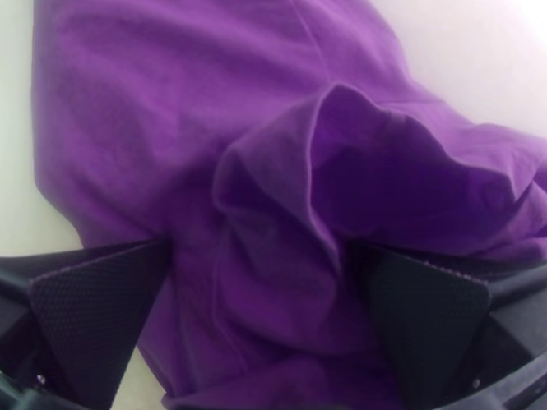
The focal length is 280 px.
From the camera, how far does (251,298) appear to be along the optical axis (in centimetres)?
8.7

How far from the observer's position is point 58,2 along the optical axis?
84 mm

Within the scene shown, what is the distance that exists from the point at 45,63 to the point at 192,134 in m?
0.093

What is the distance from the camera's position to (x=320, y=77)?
9.0cm

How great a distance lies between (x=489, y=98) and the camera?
105 mm

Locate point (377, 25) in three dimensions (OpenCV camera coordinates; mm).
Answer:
(44, -73, 94)

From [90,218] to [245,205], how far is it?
0.063 meters

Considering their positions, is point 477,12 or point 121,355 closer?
point 121,355

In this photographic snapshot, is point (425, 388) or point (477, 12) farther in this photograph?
point (477, 12)

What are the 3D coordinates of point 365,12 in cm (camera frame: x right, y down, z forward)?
(4.0, -7.9, 9.4)

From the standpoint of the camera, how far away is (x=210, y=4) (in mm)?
88

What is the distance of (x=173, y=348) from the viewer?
0.321 ft

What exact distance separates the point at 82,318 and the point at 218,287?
0.046 meters

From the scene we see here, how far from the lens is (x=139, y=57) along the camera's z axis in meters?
0.088

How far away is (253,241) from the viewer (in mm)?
85

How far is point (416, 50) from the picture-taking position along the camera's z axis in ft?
0.340

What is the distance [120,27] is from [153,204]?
0.248 feet

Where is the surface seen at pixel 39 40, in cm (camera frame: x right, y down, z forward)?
(-12.0, -8.0, 8.8)

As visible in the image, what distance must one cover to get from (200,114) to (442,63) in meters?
0.112

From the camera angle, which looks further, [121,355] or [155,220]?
[155,220]

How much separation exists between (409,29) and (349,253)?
10.5 centimetres
